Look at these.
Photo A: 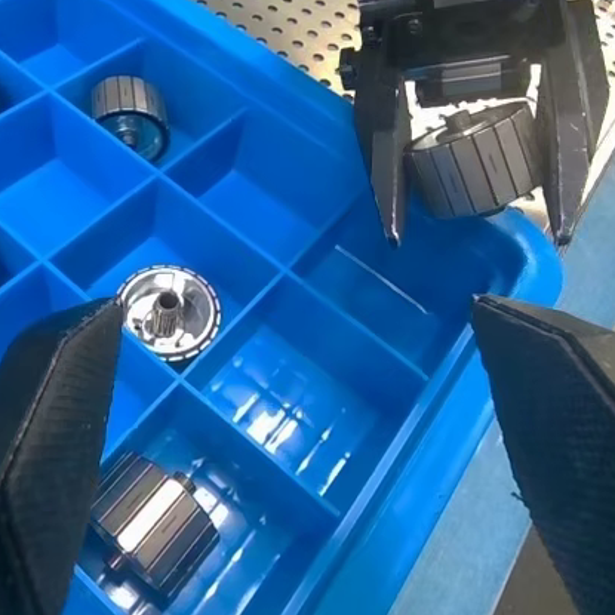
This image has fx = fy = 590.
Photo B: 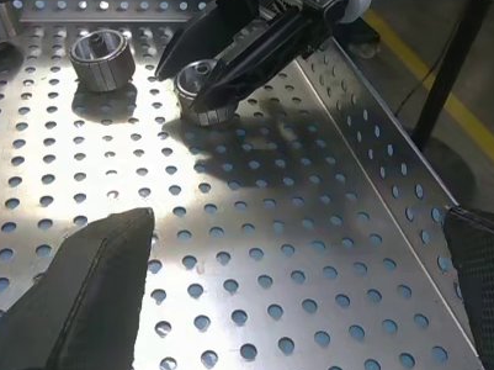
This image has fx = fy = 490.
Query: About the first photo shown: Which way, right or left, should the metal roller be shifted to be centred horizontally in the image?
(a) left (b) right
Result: (a)
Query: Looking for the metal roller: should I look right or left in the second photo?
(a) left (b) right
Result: (a)
